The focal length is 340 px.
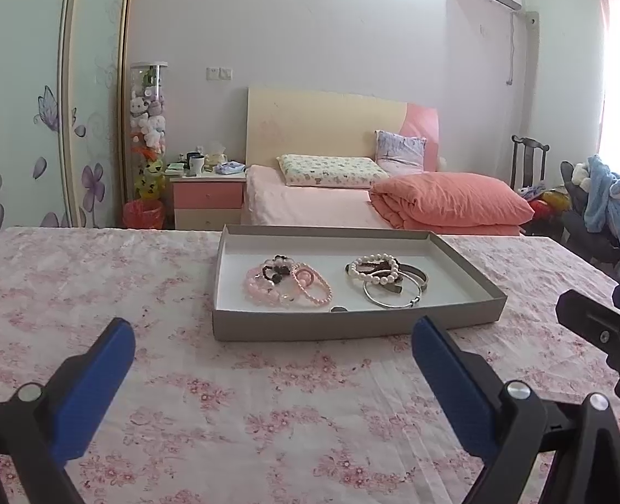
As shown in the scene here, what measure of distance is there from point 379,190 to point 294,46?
123.1 centimetres

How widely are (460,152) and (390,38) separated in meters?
1.142

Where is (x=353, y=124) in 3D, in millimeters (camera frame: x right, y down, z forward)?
(327, -903, 2274)

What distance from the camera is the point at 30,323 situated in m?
0.251

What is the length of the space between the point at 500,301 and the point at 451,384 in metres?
0.315

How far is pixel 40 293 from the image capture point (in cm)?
29.7

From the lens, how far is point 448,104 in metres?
2.445

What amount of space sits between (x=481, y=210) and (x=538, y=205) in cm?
117.2

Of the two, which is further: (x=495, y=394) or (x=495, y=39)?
(x=495, y=39)

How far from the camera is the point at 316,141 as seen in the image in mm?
2263

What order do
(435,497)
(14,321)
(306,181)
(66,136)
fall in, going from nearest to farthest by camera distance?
(435,497) → (14,321) → (66,136) → (306,181)

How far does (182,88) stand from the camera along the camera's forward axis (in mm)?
1962

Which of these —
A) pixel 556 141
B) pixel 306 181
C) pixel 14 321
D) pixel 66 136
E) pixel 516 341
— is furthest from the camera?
pixel 556 141

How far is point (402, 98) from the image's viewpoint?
2.342m

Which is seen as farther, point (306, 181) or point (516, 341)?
point (306, 181)

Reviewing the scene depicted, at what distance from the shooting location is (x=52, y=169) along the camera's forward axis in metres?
1.116

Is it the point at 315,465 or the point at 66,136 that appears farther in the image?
the point at 66,136

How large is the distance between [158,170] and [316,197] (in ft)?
3.388

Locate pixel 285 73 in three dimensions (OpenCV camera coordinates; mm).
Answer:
(-144, -1224, 2082)

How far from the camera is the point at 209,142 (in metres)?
2.094

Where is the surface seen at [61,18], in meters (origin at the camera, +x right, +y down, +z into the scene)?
(-1.063, -1.012, 0.897)

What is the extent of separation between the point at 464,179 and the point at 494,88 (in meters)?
1.788

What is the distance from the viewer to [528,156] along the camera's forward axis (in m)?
2.298
